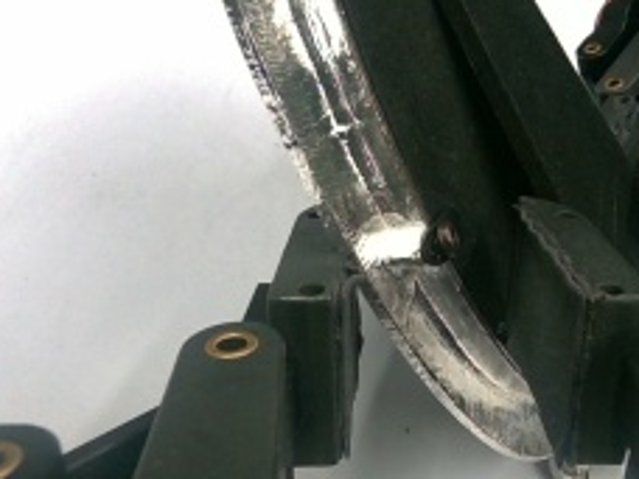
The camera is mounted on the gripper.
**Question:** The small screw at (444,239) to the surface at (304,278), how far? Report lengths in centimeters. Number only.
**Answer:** 2.3

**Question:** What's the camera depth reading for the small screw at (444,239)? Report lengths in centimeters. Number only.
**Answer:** 9.3

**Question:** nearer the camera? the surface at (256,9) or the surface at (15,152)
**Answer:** surface at (256,9)

